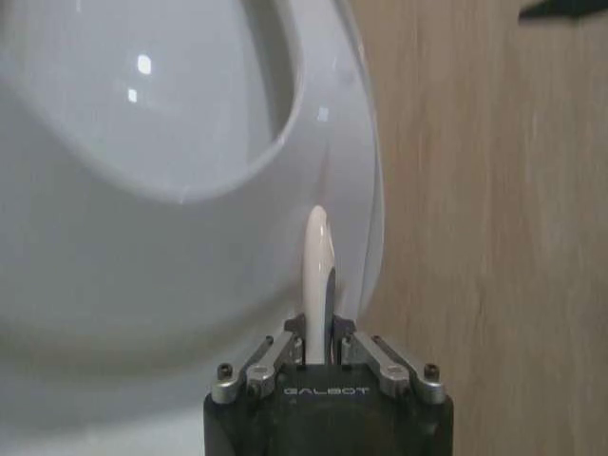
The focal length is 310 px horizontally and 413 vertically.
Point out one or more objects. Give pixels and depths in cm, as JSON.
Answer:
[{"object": "toilet brush", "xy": [316, 266], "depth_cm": 18.4}]

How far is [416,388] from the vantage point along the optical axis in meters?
0.12

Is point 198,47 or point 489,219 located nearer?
point 198,47

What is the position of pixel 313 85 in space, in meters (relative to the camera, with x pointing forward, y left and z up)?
(0.254, -0.005, 0.091)

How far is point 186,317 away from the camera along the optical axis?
179 mm

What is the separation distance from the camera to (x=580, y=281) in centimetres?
42.3

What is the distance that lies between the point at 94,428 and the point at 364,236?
0.677ft

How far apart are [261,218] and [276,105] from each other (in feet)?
0.44

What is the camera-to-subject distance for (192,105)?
267 millimetres

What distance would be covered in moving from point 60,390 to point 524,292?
559 millimetres

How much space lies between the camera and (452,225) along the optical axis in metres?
0.57

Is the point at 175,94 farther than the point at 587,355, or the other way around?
the point at 587,355

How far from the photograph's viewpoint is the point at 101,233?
14.8 cm

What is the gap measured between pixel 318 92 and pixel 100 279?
0.600ft

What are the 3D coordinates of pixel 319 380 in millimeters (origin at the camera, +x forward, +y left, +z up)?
(121, -5, -43)

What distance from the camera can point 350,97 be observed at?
0.27 meters

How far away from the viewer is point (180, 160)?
0.25 meters

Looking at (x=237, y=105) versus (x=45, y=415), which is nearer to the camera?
(x=45, y=415)
